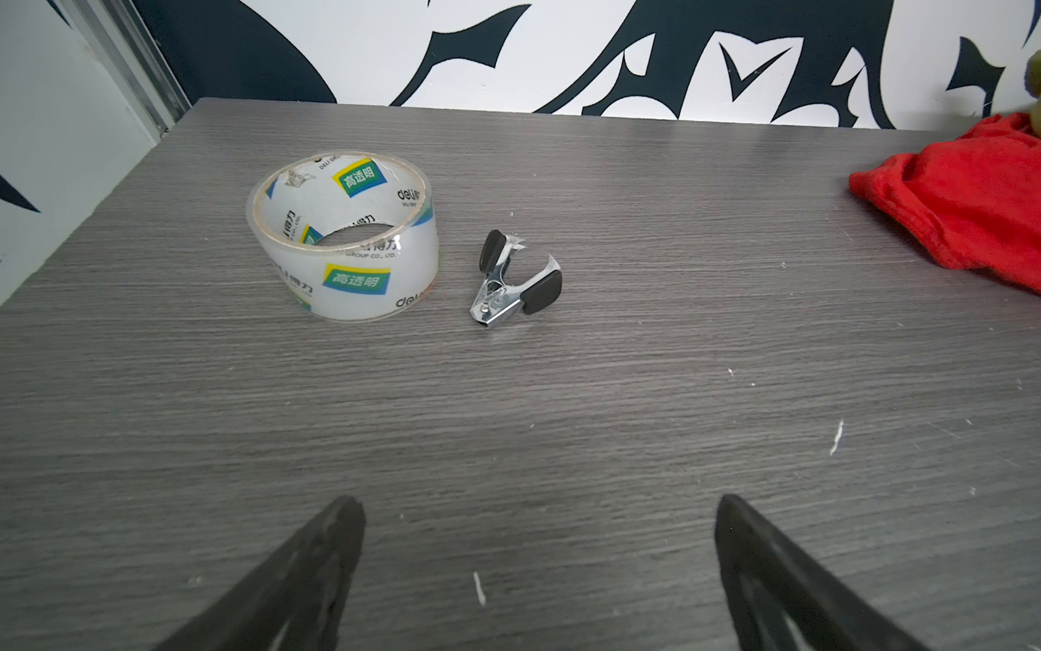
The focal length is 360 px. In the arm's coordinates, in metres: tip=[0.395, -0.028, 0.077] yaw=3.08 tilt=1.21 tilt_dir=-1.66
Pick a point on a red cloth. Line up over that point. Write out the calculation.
Red cloth: at (963, 191)
Spot straight below the gripper: (517, 571)
Offset right in the image ≈ 0.369 m
Offset up in the image ≈ 0.244 m
Image right, in the arm's axes = (cos(yaw), sin(yaw)) = (cos(3.08), sin(3.08)) = (-0.998, 0.062)
Image up, in the arm's axes = (-sin(yaw), cos(yaw)) = (-0.062, -0.998)
Move = offset right · image right + offset up · image up = 0.369 · (-0.998, 0.062) + 0.244 · (-0.062, -0.998) = (-0.383, -0.221) m
Target = tip + move = (0.395, -0.028) + (-0.383, -0.221) = (0.012, -0.249) m
Length of the move = √((-0.383)² + (-0.221)²) = 0.442 m
Lined up before the move (within 0.02 m)? 0.442 ≥ 0.02, so no
